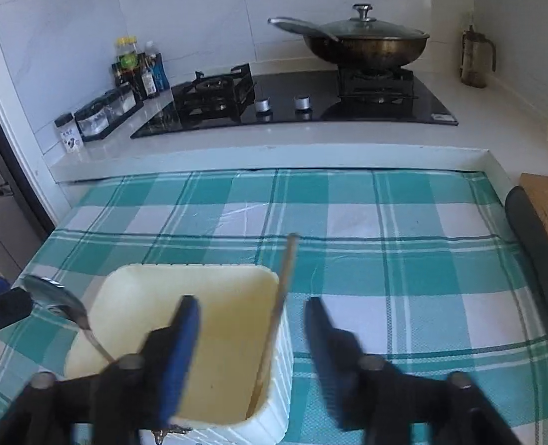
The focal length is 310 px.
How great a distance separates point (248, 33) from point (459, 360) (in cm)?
105.2

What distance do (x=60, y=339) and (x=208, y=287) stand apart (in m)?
0.28

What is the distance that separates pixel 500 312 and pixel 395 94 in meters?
0.53

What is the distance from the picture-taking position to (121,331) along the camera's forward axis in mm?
241

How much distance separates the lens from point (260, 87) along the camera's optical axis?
82.7 centimetres

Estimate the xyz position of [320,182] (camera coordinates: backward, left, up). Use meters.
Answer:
(-0.523, -0.081, 0.069)

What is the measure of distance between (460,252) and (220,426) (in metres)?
0.37

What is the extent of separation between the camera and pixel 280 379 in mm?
189

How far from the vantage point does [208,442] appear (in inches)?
8.63

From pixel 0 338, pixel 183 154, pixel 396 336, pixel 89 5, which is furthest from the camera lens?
pixel 89 5

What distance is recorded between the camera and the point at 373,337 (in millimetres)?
304

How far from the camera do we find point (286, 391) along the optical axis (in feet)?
0.75

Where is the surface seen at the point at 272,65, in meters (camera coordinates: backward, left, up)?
(-0.952, -0.003, 0.536)

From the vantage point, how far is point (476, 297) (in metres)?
0.31

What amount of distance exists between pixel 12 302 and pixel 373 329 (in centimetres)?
32.6

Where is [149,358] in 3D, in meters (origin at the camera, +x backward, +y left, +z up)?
(-0.084, 0.038, -0.043)

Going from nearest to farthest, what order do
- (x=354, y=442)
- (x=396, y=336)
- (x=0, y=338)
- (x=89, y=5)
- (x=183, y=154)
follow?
1. (x=354, y=442)
2. (x=396, y=336)
3. (x=0, y=338)
4. (x=183, y=154)
5. (x=89, y=5)

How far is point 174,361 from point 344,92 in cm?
70.8

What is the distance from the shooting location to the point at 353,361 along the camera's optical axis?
0.282 ft

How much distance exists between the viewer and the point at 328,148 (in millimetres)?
524

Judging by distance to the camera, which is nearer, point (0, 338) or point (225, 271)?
point (225, 271)

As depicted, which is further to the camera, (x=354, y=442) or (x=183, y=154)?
(x=183, y=154)

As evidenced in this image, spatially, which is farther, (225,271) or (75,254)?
(75,254)
